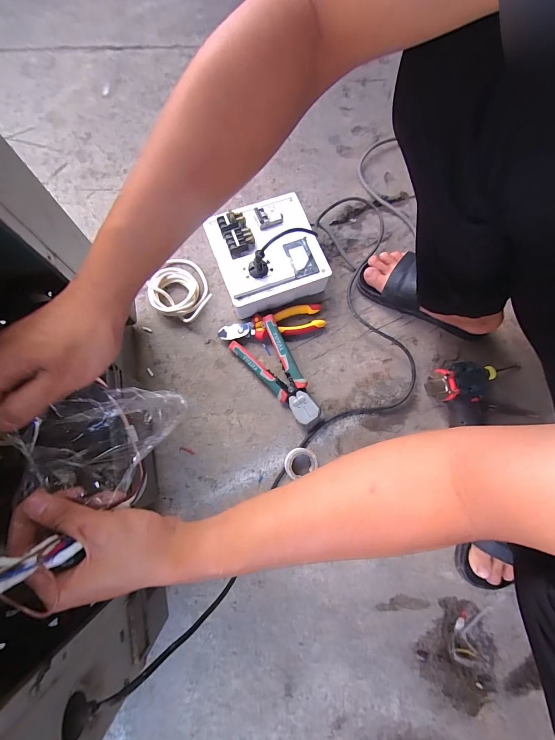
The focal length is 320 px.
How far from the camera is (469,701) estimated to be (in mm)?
499

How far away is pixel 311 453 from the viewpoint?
22.19 inches

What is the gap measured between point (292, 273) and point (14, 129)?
79.0cm

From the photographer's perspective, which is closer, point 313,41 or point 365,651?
point 313,41

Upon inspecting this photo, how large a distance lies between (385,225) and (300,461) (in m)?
0.515

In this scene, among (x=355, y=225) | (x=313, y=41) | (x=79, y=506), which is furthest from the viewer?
(x=355, y=225)

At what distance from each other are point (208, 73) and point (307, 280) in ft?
1.244

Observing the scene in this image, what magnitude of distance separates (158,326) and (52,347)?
40.1cm

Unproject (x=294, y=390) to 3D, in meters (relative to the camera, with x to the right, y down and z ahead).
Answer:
(0.030, 0.036, 0.577)

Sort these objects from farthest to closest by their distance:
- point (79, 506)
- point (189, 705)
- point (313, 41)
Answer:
point (189, 705) → point (79, 506) → point (313, 41)

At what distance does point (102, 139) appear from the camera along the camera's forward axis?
2.430ft

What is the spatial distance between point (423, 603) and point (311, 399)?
0.377 metres

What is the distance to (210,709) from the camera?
0.484 meters

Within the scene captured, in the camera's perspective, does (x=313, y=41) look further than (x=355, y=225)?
No

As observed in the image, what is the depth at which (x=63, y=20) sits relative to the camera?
837mm

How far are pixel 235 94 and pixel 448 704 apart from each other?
0.815 meters

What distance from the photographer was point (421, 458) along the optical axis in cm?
27.6

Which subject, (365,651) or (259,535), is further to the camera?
(365,651)

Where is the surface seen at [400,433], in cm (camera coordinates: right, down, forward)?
(22.6, 11.8, 59.5)

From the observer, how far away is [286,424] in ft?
1.930

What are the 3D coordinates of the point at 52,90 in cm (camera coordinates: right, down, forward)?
(-53.8, -66.8, 77.1)

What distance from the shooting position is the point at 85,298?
24.4cm

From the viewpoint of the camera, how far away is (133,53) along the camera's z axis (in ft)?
2.702
